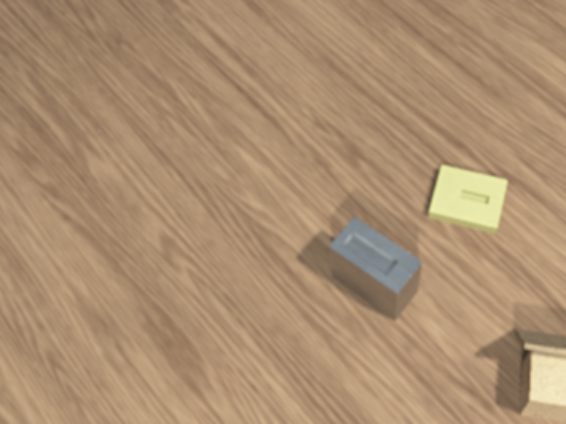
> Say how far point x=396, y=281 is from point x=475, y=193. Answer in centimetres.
roughly 14 centimetres
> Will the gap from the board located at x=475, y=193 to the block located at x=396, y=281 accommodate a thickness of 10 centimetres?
nope
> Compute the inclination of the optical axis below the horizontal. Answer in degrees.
roughly 61 deg
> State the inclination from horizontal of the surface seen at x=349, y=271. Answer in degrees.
roughly 89 deg
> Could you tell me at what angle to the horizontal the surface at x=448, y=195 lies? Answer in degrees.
roughly 0 deg
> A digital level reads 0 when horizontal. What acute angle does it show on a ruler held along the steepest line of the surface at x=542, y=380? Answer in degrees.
roughly 0 deg
